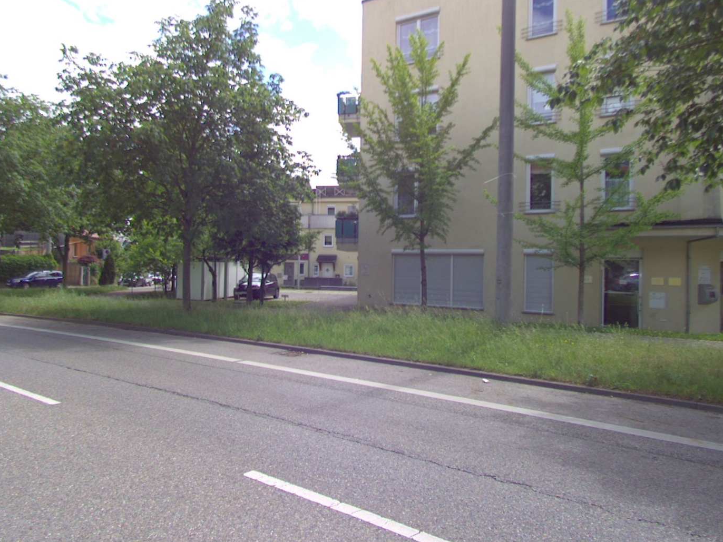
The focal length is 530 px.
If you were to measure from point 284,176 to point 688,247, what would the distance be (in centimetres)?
1174

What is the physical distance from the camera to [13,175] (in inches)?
787

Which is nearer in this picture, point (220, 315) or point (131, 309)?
point (220, 315)

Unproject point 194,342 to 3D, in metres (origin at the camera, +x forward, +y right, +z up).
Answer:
(11.26, -3.65, -1.51)

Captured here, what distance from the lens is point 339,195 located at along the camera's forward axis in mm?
53189

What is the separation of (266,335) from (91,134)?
5913 mm

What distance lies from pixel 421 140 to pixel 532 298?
256 inches

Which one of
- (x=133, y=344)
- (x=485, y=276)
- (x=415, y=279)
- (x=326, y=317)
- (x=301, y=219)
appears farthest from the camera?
(x=415, y=279)

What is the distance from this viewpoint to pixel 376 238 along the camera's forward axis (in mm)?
20693

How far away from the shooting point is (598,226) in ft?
47.8

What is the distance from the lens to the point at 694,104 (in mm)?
7198

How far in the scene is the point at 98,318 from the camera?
1444 cm

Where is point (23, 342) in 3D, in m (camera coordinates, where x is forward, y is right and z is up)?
(10.36, -6.97, -1.43)

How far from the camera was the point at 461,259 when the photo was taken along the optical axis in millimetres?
19239

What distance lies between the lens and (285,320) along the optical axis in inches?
485

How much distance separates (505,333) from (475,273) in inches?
361

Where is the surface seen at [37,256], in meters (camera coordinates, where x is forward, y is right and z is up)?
(40.05, -25.89, 1.06)

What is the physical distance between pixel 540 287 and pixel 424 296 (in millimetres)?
4241

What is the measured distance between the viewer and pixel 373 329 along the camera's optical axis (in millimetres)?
11149

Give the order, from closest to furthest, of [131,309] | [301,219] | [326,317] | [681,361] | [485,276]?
[681,361] → [326,317] → [301,219] → [131,309] → [485,276]

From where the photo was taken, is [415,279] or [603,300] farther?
[415,279]

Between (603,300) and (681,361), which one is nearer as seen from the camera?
(681,361)

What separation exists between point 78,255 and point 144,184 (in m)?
40.4
